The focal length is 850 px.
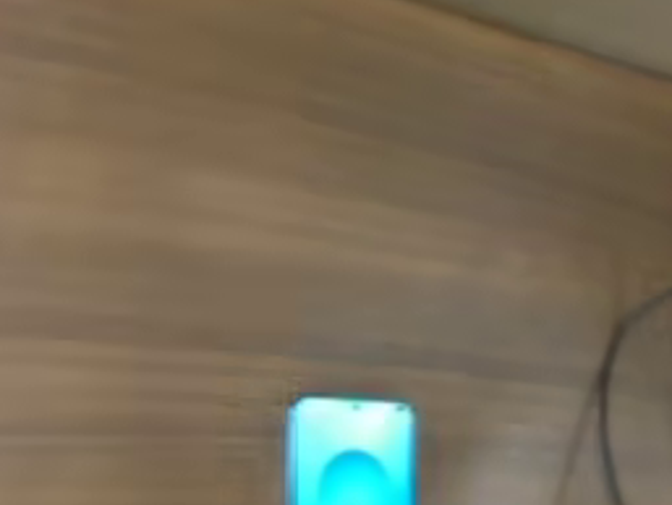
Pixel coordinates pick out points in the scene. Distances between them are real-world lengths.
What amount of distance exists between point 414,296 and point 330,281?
0.053 meters

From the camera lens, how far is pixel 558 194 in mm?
556

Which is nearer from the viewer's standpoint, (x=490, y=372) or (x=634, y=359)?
(x=490, y=372)

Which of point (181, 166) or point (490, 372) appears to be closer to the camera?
point (181, 166)

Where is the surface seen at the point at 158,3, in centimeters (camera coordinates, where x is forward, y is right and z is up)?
(44.9, -9.6, 13.4)

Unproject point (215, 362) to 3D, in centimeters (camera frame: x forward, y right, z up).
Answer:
(41.5, -5.9, -5.4)

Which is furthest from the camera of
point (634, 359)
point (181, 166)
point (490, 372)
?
point (634, 359)

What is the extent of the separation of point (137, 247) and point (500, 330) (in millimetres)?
220

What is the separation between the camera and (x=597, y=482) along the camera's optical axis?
1.674 ft

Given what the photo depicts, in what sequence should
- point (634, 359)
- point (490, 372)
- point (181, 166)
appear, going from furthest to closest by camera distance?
point (634, 359) → point (490, 372) → point (181, 166)

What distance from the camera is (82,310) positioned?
390 mm

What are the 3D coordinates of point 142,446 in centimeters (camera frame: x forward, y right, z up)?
(38.8, -8.9, -8.9)

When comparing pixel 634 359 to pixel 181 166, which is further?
pixel 634 359

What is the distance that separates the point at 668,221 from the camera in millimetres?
602

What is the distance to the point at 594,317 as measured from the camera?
54.3 centimetres

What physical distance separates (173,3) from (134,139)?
85 mm

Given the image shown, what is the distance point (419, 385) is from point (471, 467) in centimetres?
5.3

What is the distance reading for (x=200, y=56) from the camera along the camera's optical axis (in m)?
0.454

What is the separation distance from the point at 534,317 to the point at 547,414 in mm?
58

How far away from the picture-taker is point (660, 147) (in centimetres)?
61.7

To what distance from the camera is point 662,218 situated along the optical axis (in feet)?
1.966

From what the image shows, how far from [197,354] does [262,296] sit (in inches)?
1.84

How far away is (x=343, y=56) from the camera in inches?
19.70
